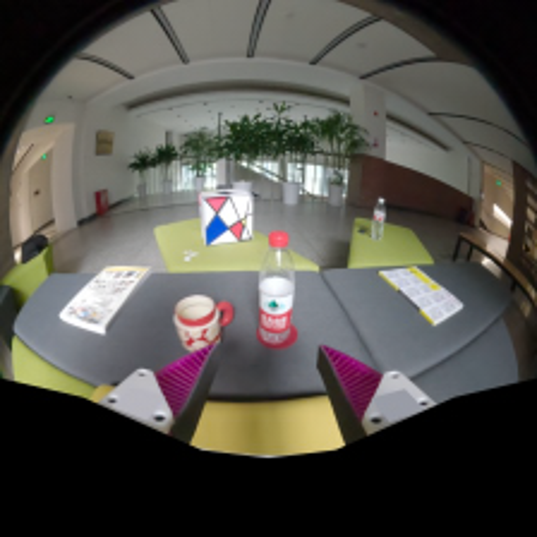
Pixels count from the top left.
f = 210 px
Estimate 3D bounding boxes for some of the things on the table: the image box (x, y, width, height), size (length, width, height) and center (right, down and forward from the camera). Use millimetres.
- red and white mug: [173, 295, 62, 57]; [123, 84, 89]; [-126, 115, 401] mm

